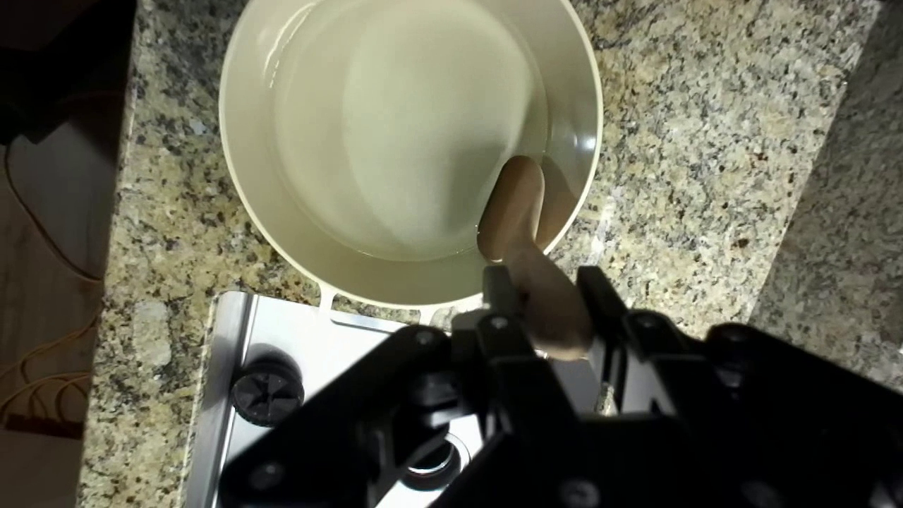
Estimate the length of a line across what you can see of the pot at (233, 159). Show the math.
Actual span: about 24.3 cm
Edge pixels: (225, 157), (598, 157)
Apparent span = 598 - 225 = 373 px
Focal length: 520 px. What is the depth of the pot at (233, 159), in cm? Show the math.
Depth = focal length * actual span / apparent span = 520 * 24.3 / 373 = 33.9 cm
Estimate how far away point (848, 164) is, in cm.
46.5
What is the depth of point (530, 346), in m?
0.116
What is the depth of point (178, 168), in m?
0.420
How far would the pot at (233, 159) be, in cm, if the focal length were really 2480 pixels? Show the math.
Depth = focal length * actual span / apparent span = 2480 * 24.3 / 373 = 161.6 cm
